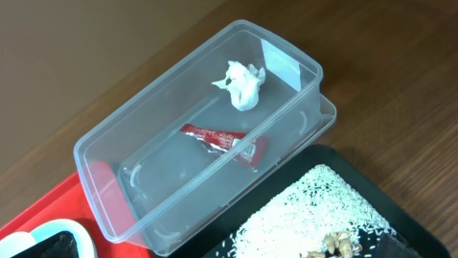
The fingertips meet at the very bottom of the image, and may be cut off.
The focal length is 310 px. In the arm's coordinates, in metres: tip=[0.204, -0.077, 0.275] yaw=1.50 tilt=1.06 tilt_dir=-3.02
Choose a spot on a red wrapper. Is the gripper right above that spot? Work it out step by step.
Red wrapper: at (219, 140)
Spot straight below the gripper: below the image
Gap right in the image ≈ -0.101 m
Gap up in the image ≈ 0.224 m
Image right, in the arm's axes = (cos(yaw), sin(yaw)) = (cos(1.50), sin(1.50)) = (0.071, 0.997)
Image up, in the arm's axes = (-sin(yaw), cos(yaw)) = (-0.997, 0.071)
Move = gap right * image right + gap up * image up = -0.101 * (0.071, 0.997) + 0.224 * (-0.997, 0.071) = (-0.230, -0.085) m
New position = tip + move = (0.204, -0.077) + (-0.230, -0.085) = (-0.026, -0.162) m
Distance to move = sqrt((-0.230)^2 + (-0.085)^2) = 0.245 m
Lined up (within 0.02 m)? 0.245 >= 0.02, so no
